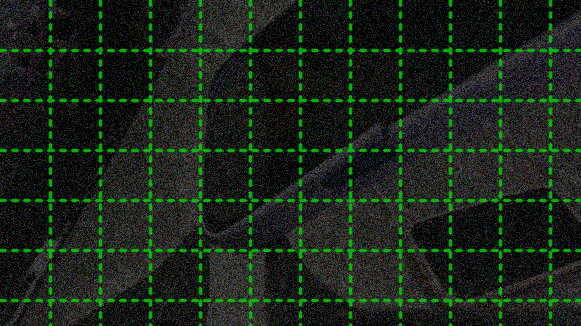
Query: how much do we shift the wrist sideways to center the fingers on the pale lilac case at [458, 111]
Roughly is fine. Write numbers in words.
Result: forty-four millimetres to the right
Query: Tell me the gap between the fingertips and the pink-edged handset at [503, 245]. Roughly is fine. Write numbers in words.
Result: three hundred eighteen millimetres
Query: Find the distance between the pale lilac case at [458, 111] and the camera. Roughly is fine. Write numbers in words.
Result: ninety-eight millimetres
